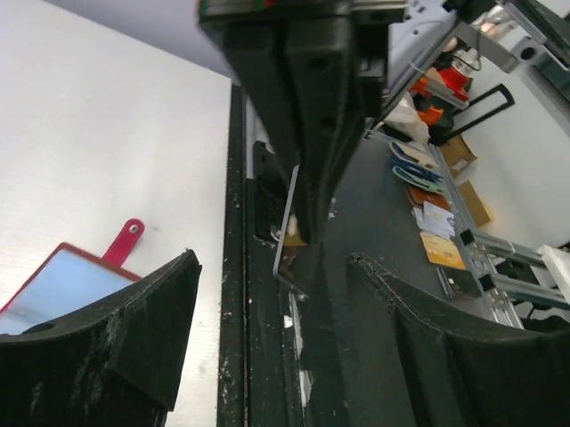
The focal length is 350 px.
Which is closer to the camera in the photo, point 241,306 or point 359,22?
point 359,22

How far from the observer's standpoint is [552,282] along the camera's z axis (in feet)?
2.605

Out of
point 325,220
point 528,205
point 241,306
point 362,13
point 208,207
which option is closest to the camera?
point 362,13

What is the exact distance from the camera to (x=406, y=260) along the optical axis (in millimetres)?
634

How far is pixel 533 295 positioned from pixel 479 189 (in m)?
1.916

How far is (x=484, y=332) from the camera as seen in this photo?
6.4 centimetres

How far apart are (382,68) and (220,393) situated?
333mm

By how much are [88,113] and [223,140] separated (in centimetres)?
19.6

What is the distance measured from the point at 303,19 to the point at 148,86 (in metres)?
0.517

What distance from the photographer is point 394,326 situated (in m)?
0.080

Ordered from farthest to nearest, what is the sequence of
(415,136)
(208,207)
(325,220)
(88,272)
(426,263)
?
(415,136) > (426,263) > (208,207) > (88,272) > (325,220)

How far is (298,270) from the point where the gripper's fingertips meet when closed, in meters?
0.063

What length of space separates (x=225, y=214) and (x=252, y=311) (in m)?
0.143

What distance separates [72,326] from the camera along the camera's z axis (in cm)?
7.2

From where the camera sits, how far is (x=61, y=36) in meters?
0.531

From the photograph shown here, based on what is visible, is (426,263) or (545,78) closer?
(426,263)

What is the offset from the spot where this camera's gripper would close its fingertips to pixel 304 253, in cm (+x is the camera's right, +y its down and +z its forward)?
(1.6, 0.2, 5.8)

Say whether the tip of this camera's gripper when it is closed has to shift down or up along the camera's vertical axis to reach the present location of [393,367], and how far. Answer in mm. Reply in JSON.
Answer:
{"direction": "down", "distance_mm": 17}

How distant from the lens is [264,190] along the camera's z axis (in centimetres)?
54.3

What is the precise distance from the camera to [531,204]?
210.1cm

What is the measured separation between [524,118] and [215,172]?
2.432 metres

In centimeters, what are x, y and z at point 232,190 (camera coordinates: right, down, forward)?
(-8.2, -4.0, 52.4)

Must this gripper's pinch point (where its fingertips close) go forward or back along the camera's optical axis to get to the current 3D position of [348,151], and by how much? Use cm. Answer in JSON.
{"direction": "forward", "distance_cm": 5.9}

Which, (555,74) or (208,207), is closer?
(208,207)

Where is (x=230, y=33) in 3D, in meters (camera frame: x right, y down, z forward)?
(-0.022, -0.070, 0.131)

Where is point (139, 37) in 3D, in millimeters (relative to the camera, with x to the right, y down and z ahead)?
(-273, -333, 637)

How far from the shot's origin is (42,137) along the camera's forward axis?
0.419 m
